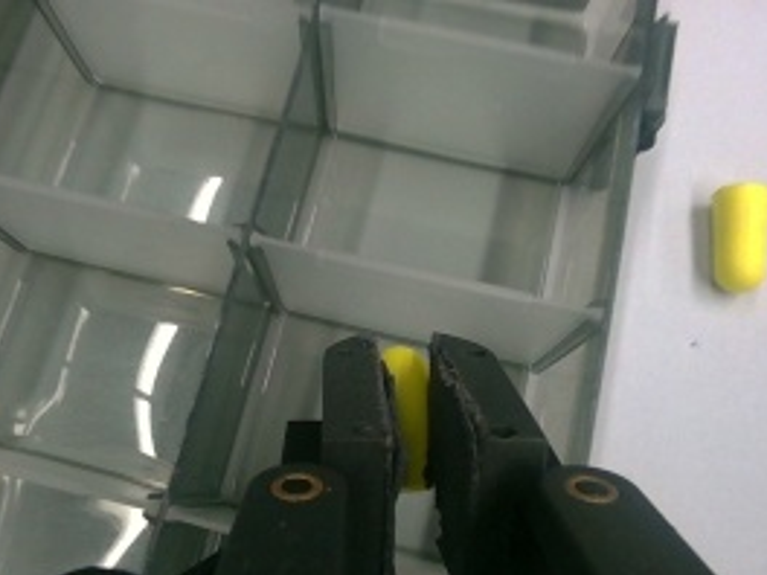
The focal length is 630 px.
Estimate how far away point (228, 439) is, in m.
0.136
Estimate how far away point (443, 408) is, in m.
0.089
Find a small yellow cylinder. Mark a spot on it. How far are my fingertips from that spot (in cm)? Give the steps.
Where the fingertips would meet: at (402, 390), depth ≈ 11.4 cm
Small yellow cylinder: at (739, 198), depth ≈ 14.6 cm
Forward = object depth − fingertip depth = 14.6 − 11.4 = 3.2 cm
Right of the fingertips ≈ 8.1 cm
Down from the fingertips ≈ -4.2 cm
Total distance = √(forward² + right² + down²) = √(3.2² + 8.1² + (-4.2)²) = 9.7 cm
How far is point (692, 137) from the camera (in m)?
0.162
